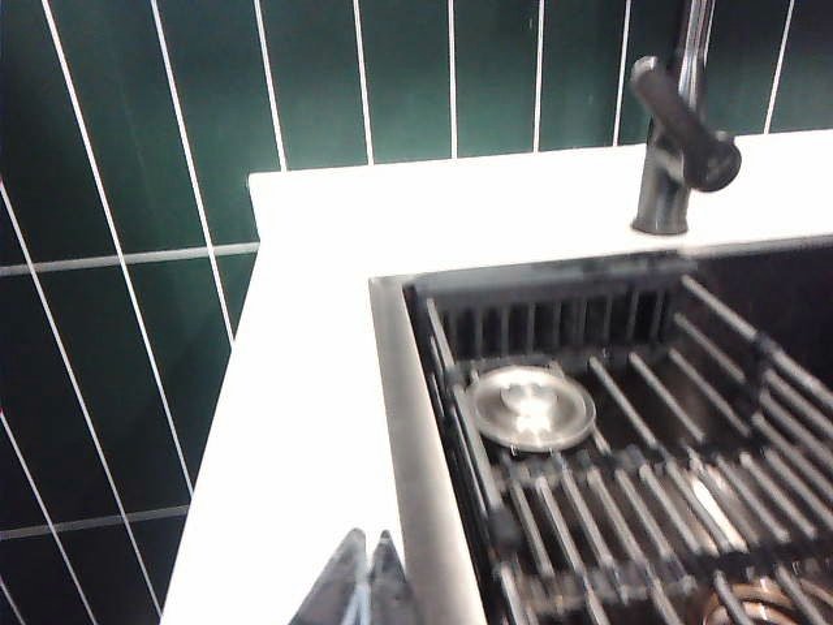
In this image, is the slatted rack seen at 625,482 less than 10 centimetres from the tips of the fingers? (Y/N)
N
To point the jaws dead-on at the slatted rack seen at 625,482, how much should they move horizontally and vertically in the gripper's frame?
right by 12.3 centimetres, down by 17.4 centimetres
